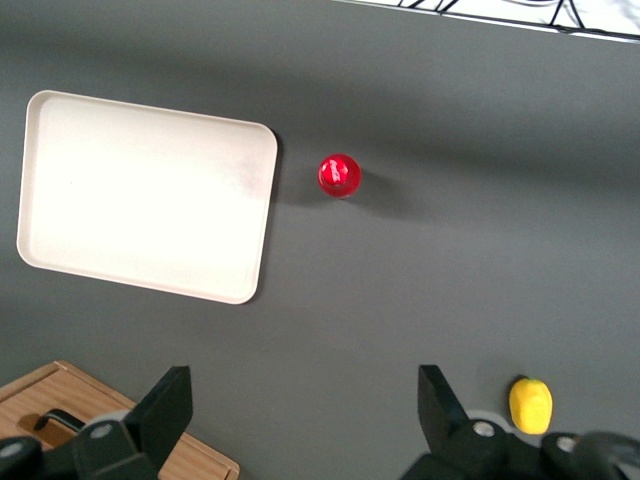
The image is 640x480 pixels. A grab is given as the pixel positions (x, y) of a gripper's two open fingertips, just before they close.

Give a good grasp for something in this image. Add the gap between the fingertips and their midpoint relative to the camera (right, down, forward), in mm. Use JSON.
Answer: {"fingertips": [[496, 401], [556, 399]], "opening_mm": 87, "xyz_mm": [296, 235, 562]}

